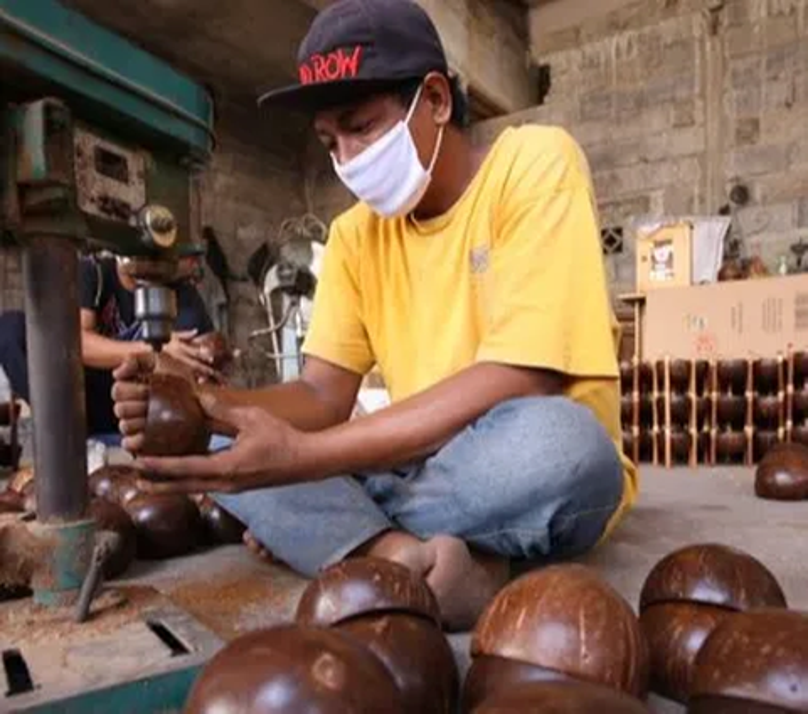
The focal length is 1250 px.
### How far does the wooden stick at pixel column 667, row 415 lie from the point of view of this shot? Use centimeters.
331.9 cm

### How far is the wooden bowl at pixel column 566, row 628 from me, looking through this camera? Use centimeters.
106.4 cm

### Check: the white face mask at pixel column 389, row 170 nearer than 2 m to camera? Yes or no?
yes

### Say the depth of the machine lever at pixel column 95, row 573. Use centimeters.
123.8 cm

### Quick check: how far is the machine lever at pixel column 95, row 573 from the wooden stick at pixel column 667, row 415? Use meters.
2.314 m

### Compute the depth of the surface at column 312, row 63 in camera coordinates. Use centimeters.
147.0 cm

